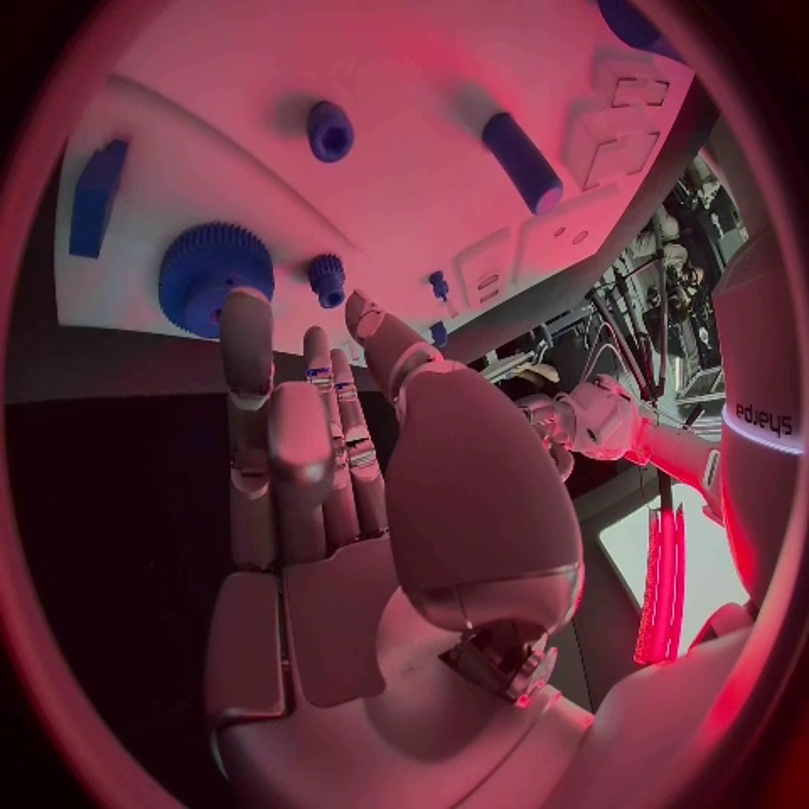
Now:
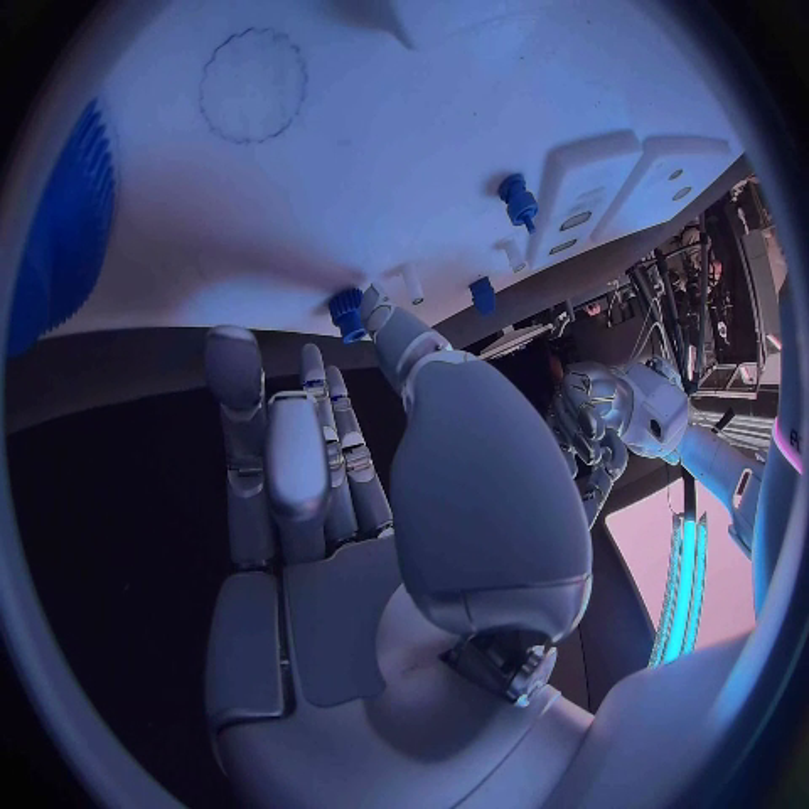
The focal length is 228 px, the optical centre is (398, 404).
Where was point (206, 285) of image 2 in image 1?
[283, 332]
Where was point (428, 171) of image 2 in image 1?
[387, 283]
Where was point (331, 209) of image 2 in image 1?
[344, 303]
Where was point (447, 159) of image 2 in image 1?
[395, 277]
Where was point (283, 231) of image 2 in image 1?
[323, 312]
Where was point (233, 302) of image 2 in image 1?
[292, 341]
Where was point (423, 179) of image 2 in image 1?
[385, 286]
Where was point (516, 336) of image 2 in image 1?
[500, 365]
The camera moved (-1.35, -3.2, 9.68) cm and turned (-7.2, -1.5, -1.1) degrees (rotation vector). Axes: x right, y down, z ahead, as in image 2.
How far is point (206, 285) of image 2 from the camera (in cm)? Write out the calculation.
Same point in image 1: (283, 332)
Lens distortion: too large to triangulate
Estimated depth ≈ 6.4 cm
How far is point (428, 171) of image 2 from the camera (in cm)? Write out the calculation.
Same point in image 1: (387, 283)
Lens distortion: too large to triangulate
Estimated depth ≈ 6.4 cm
